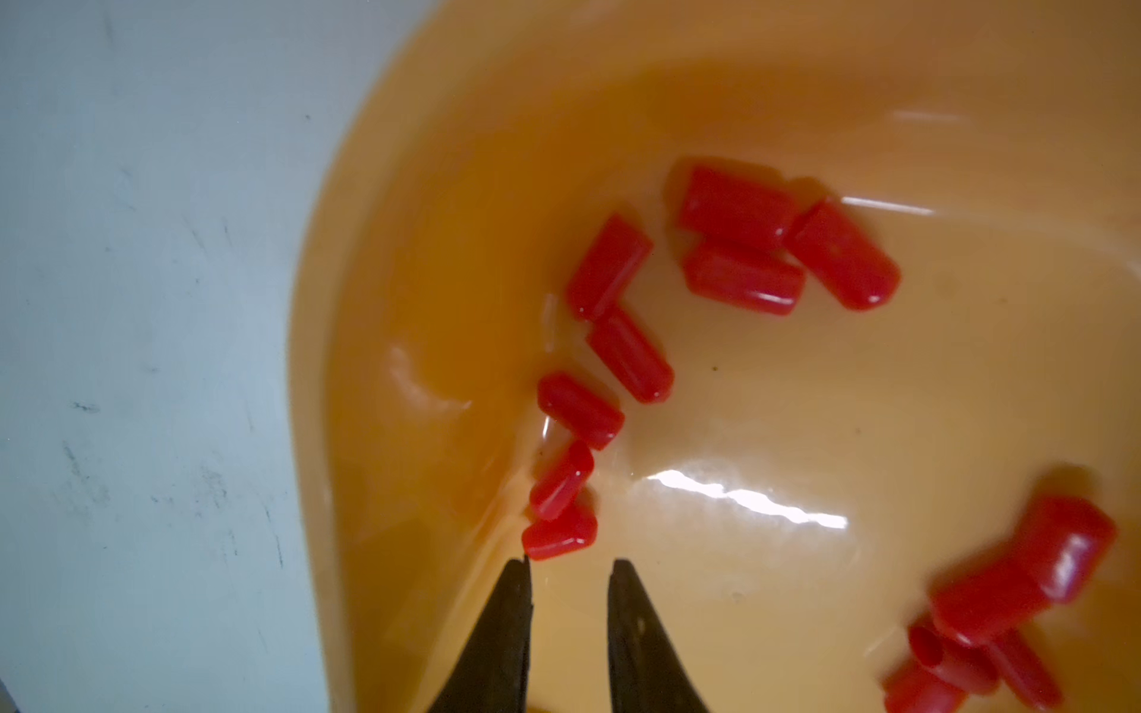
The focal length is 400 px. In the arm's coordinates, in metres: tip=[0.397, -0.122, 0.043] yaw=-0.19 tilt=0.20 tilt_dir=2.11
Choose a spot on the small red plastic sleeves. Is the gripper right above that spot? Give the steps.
Small red plastic sleeves: pixel (558, 535)
Going straight down, the gripper lands at: (582, 501)
Error right in the image ≈ -0.006 m
Error up in the image ≈ -0.009 m
Image right, in the arm's axes = (cos(yaw), sin(yaw)) = (cos(-0.19), sin(-0.19)) = (0.982, -0.189)
Image up, in the arm's axes = (-sin(yaw), cos(yaw)) = (0.189, 0.982)
Move = error right × image right + error up × image up = -0.006 × (0.982, -0.189) + (-0.009) × (0.189, 0.982) = (-0.008, -0.008) m
Target = tip + move = (0.397, -0.122) + (-0.008, -0.008) = (0.389, -0.130) m
Distance to move = √((-0.008)² + (-0.008)²) = 0.011 m
Lined up (within 0.02 m)? 0.011 < 0.02, so yes
